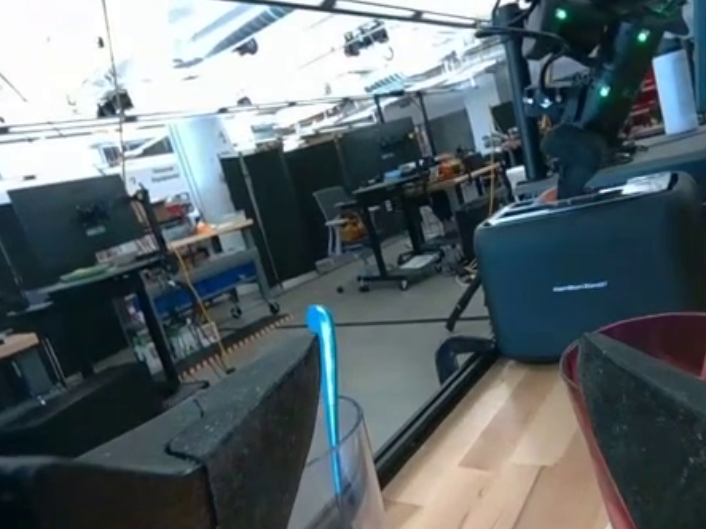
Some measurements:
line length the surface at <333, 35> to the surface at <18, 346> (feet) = 14
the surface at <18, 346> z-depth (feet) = 8
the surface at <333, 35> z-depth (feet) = 18
